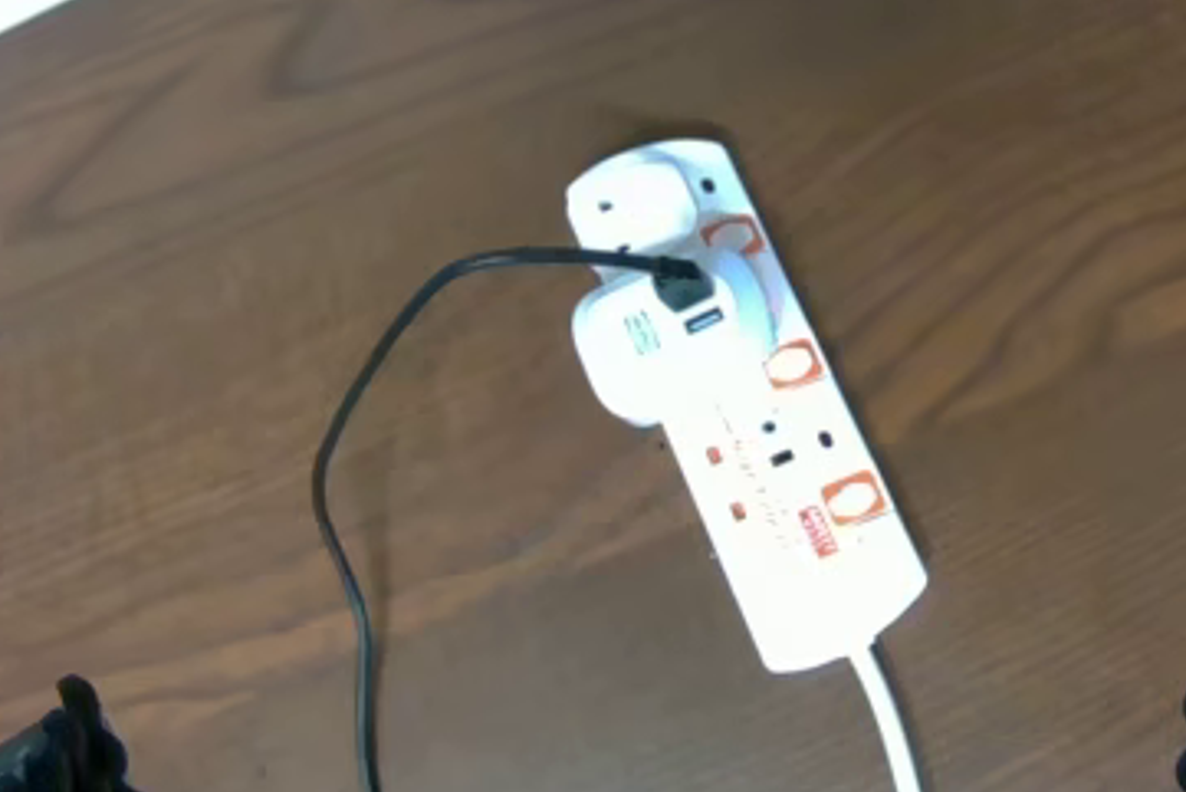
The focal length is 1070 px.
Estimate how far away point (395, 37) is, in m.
0.49
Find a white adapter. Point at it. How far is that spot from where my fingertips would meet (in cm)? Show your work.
Where the fingertips would meet: at (621, 764), depth: about 9.5 cm
White adapter: at (704, 349), depth: about 37.2 cm
Forward = object depth - fingertip depth = 37.2 - 9.5 = 27.7 cm
Right of the fingertips: about 2.8 cm
Down from the fingertips: about -4.3 cm
Straight-line distance = sqrt(forward^2 + right^2 + down^2) = sqrt(27.7^2 + 2.8^2 + (-4.3)^2) = 28.2 cm
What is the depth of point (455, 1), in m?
0.49
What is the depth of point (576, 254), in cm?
41.5
